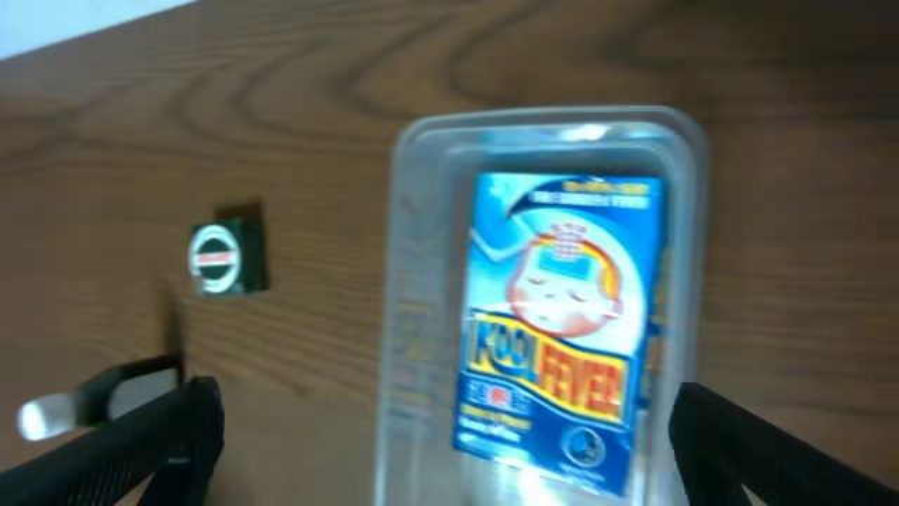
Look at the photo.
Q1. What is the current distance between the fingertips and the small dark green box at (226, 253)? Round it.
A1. 0.32 metres.

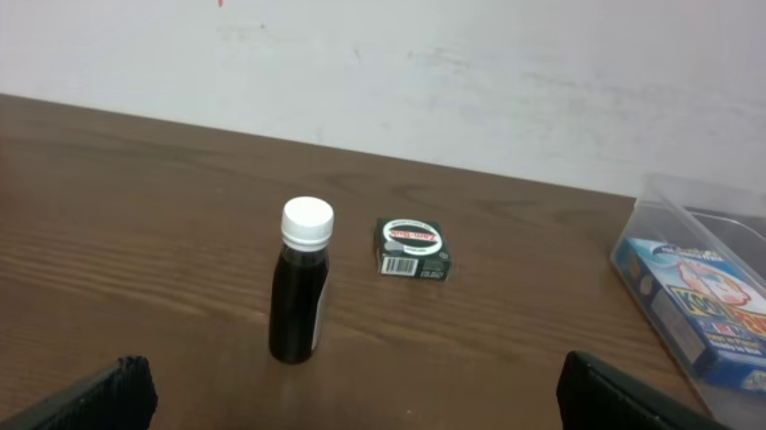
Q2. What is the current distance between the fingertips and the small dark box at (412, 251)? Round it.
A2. 0.29 metres.

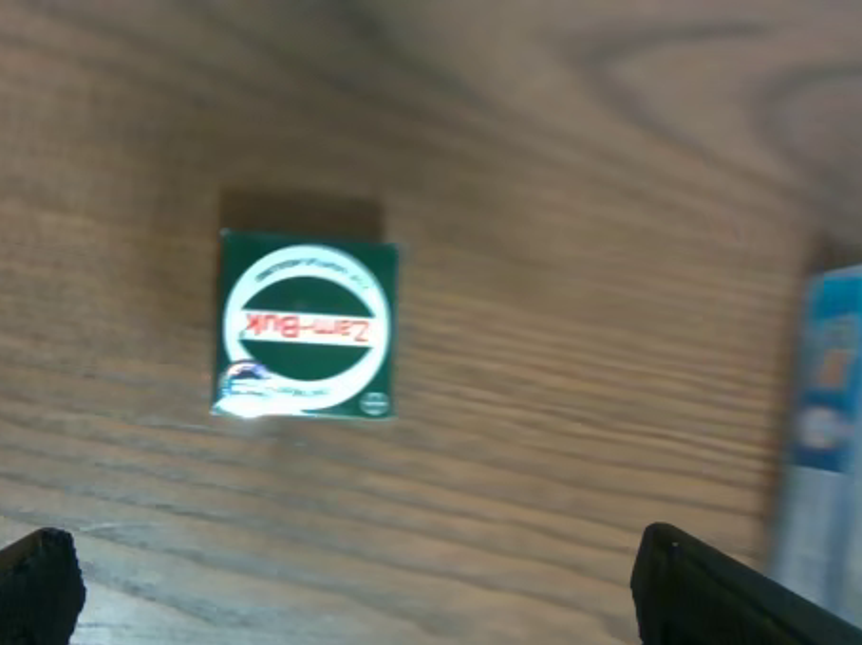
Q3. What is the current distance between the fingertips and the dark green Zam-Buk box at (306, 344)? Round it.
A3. 0.12 metres.

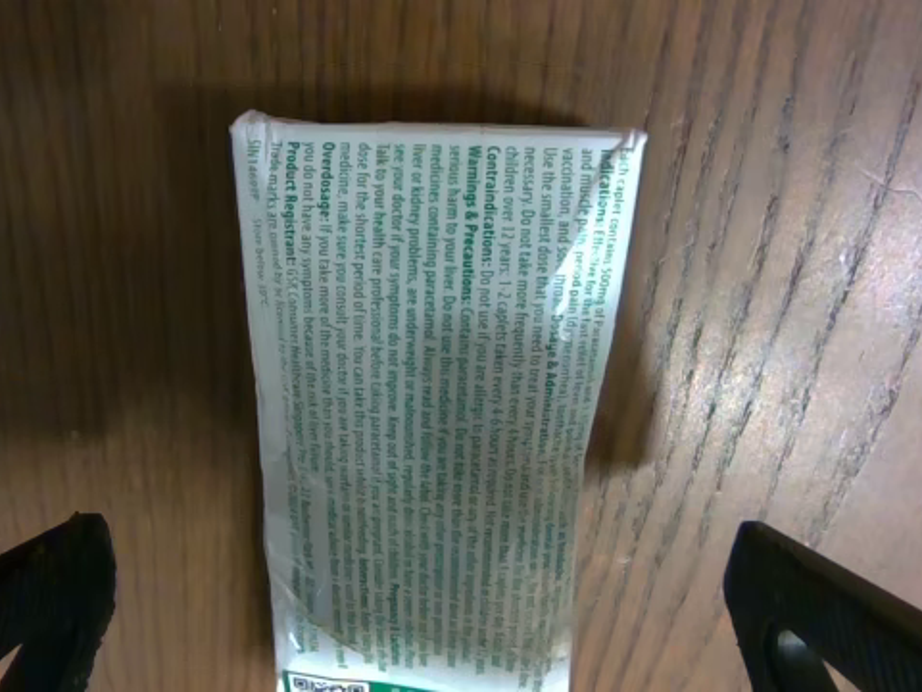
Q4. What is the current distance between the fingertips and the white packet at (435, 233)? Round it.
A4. 0.05 metres.

